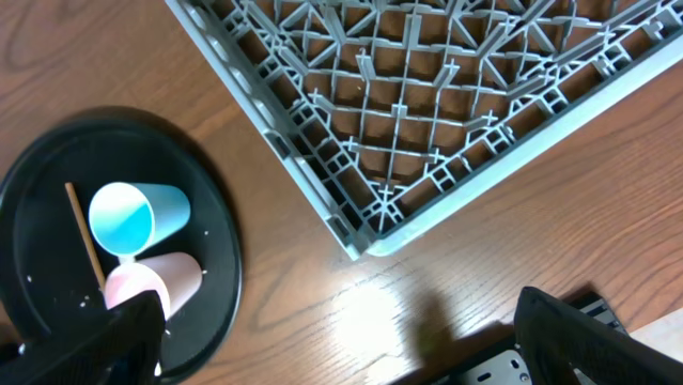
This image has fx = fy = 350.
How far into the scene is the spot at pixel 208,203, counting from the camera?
0.426 m
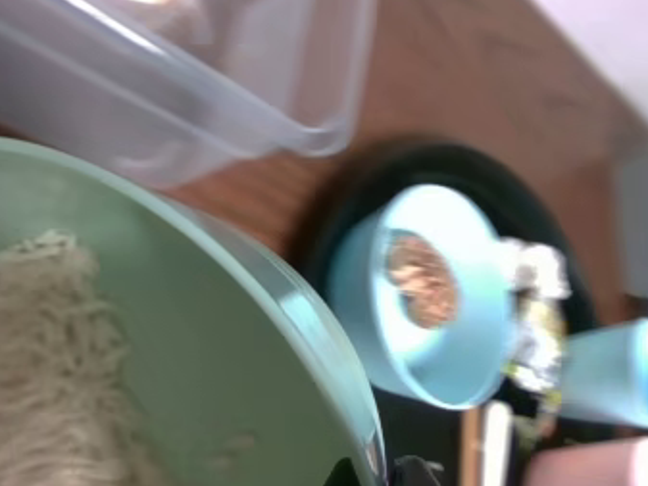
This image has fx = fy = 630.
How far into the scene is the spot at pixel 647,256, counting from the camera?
0.618 m
